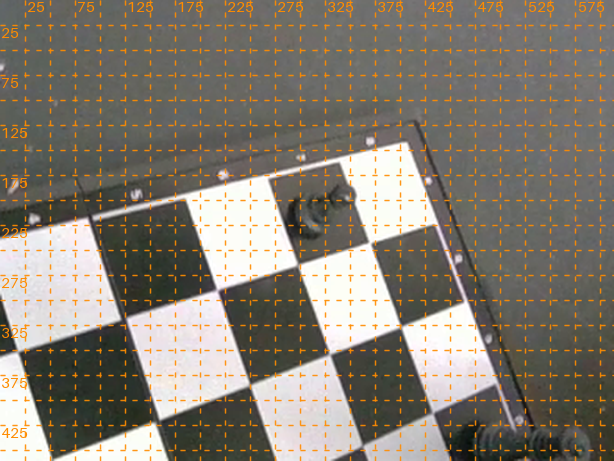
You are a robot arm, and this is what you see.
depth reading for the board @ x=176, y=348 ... 8.5 inches
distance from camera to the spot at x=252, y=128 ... 10.6 inches
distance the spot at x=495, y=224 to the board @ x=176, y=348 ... 6.3 inches
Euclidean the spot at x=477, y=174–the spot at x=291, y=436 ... 5.9 inches
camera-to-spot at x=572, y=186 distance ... 13.7 inches
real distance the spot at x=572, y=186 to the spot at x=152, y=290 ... 8.5 inches
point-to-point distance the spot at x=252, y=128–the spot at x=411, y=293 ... 3.3 inches
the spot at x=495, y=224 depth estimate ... 12.5 inches
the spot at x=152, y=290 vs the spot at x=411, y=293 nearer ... the spot at x=152, y=290
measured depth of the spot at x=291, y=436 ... 8.9 inches
